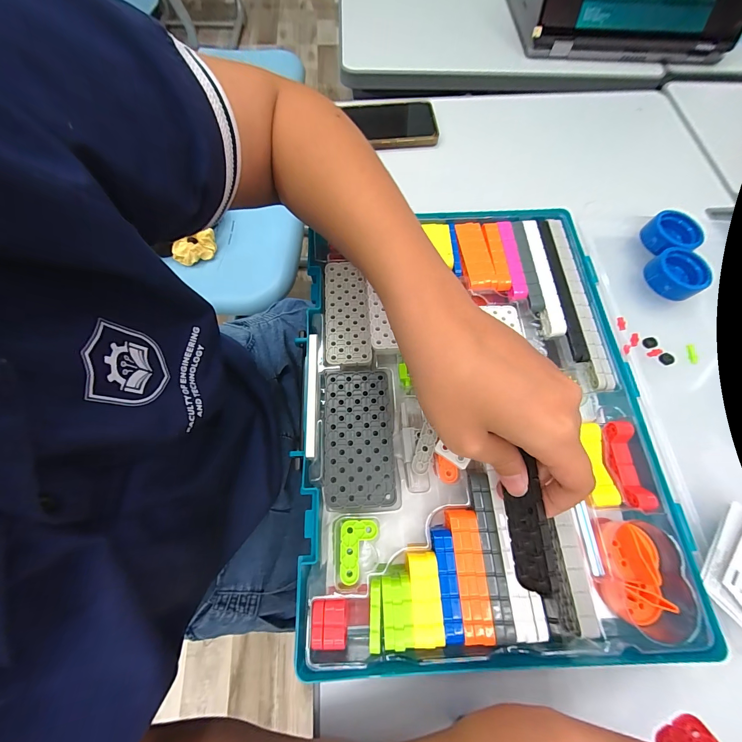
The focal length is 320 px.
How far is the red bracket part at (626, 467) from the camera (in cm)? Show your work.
Edges: (614, 421), (644, 512)
True span ≈ 7.2 cm
Apparent span = √((644 − 614)² + (512 − 421)²) = 96 px
Depth = focal length × true span / apparent span = 320 × 7.2 / 96 = 24.0 cm
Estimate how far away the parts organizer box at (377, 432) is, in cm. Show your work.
Edges: (510, 211), (510, 670)
True span ≈ 37.8 cm
Apparent span = 670 − 211 = 459 px
Depth = focal length × true span / apparent span = 320 × 37.8 / 459 = 26.4 cm
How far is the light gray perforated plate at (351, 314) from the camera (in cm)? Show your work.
Edges: (344, 261), (348, 366)
True span ≈ 9.2 cm
Apparent span = √((348 − 344)² + (366 − 261)²) = 105 px
Depth = focal length × true span / apparent span = 320 × 9.2 / 105 = 28.0 cm
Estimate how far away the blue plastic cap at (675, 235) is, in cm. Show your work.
Edges: (639, 232), (704, 232)
True span ≈ 6.4 cm
Apparent span = 704 − 639 = 65 px
Depth = focal length × true span / apparent span = 320 × 6.4 / 65 = 31.5 cm
